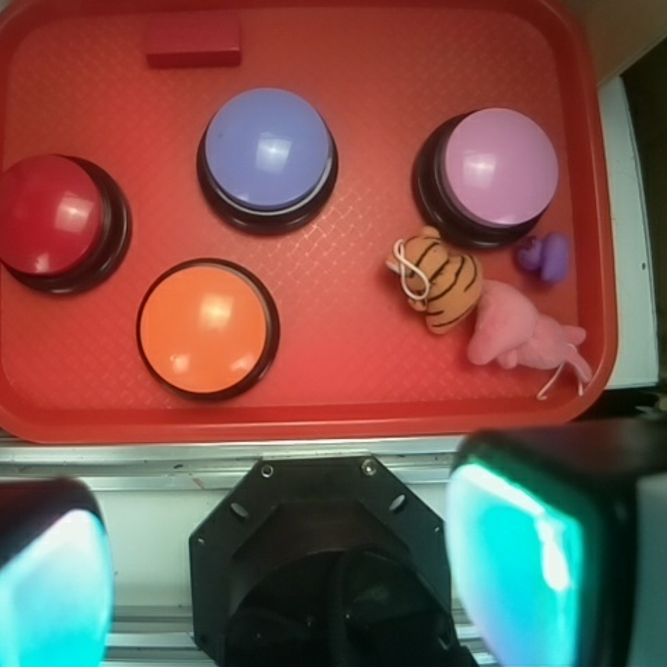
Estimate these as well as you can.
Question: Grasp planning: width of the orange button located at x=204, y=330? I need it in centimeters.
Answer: My estimate is 8 centimeters.

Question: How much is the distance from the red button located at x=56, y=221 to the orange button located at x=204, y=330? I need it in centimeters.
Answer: roughly 11 centimeters

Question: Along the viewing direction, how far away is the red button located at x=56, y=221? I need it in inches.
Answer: It's about 10 inches away.

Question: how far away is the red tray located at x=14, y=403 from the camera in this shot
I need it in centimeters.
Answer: Maybe 28 centimeters.

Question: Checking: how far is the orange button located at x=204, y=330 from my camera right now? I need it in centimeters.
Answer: Somewhere near 25 centimeters.

